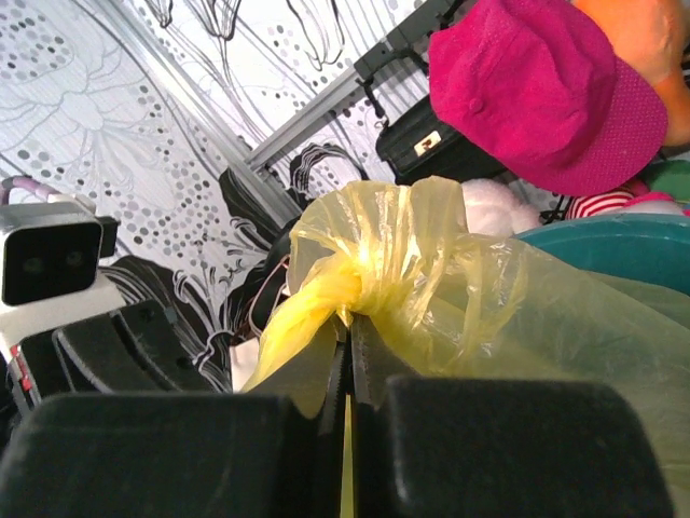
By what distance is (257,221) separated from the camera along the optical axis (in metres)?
0.917

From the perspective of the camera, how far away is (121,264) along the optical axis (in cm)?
71.6

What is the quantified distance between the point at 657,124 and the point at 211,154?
0.754m

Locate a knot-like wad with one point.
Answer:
(371, 254)

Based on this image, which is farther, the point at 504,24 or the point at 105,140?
the point at 105,140

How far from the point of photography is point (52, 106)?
68.6 cm

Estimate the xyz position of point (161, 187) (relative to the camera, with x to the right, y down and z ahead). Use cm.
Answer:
(-35.0, -14.7, 78.8)

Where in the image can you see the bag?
(325, 299)

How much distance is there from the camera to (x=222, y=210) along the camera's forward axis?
34.06 inches

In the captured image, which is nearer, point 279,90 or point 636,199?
point 636,199

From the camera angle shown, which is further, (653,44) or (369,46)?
(369,46)

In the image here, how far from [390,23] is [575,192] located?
33.4cm

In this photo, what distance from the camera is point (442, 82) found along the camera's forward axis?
1.485 ft

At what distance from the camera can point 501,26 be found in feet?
1.264

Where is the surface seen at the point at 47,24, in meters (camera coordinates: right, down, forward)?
(-0.507, -0.409, 0.703)

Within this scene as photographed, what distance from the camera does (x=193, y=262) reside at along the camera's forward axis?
804mm

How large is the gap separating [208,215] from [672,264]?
78.1 cm

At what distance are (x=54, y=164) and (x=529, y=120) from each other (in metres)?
0.708

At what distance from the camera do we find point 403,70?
0.573 m
